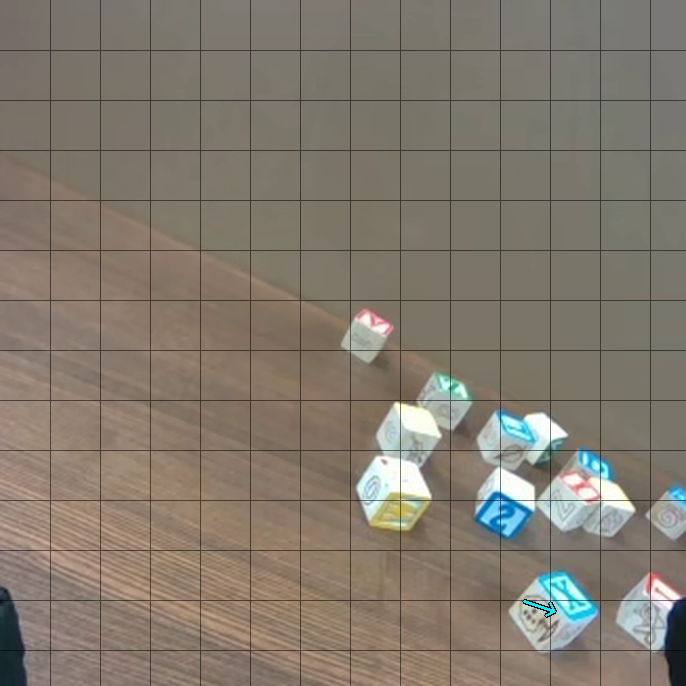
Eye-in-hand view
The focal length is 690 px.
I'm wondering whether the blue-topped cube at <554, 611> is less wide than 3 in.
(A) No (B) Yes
B
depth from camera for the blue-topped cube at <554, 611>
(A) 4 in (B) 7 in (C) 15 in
C
